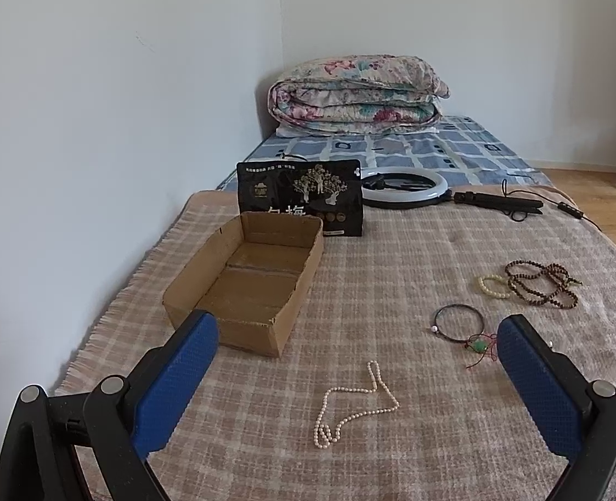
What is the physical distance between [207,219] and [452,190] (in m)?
0.584

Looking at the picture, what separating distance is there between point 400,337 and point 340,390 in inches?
4.29

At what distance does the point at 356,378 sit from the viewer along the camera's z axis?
0.376 meters

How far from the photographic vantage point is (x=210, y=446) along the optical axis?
1.027 ft

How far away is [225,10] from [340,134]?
695 millimetres

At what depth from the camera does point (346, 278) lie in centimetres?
53.8

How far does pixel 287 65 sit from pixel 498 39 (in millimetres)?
1192

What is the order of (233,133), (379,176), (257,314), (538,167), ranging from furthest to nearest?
(538,167), (233,133), (379,176), (257,314)

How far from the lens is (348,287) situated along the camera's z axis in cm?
51.7

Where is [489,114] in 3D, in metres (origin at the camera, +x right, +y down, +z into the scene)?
(1.022, -0.765, 1.614)

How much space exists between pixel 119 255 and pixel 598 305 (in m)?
0.828

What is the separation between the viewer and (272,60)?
1.445 meters

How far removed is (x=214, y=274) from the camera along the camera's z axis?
0.549 metres

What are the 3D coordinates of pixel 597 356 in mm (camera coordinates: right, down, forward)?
(371, 155, 308)

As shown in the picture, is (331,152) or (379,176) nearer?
(379,176)

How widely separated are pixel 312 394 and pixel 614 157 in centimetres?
250.0

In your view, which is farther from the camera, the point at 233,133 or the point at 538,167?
the point at 538,167

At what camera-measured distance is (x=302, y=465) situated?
0.292m

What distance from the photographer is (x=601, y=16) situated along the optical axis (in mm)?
1068

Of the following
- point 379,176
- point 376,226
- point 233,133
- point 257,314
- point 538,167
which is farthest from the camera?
point 538,167

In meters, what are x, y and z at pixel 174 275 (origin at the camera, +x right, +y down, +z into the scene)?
(-0.240, 0.048, 0.575)

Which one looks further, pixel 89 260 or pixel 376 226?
pixel 376 226

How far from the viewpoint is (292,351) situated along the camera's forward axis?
1.385 feet
